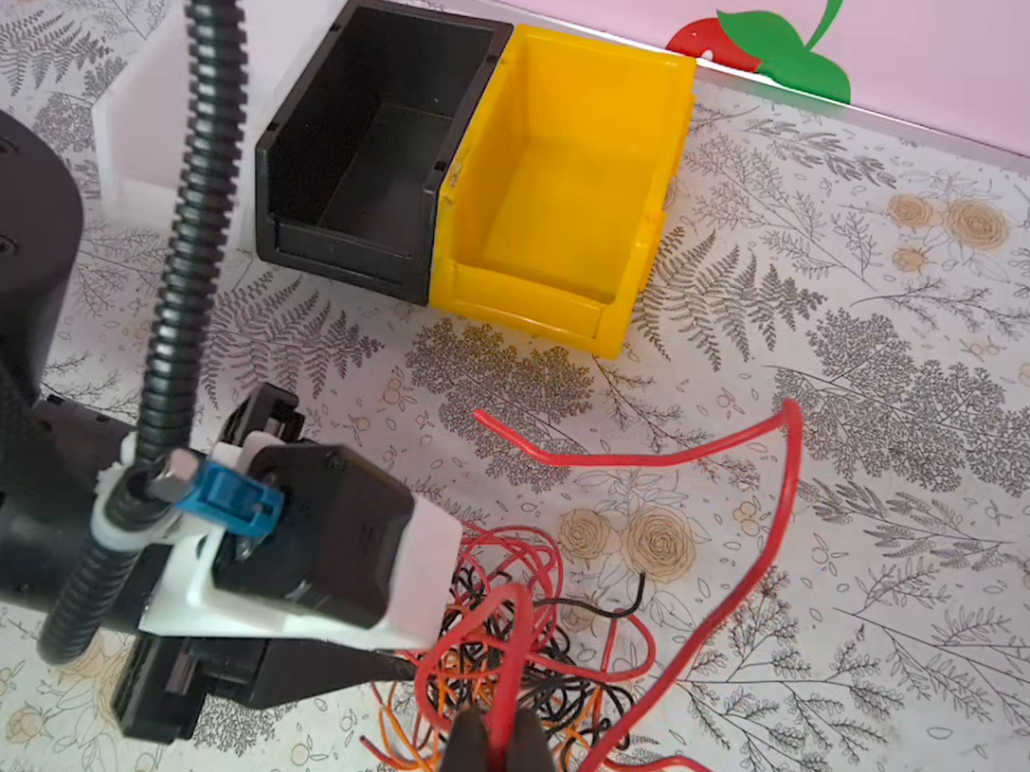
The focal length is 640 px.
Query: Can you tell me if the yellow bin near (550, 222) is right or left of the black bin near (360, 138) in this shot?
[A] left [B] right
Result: [B]
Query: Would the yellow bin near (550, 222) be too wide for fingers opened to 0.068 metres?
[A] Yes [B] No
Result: [A]
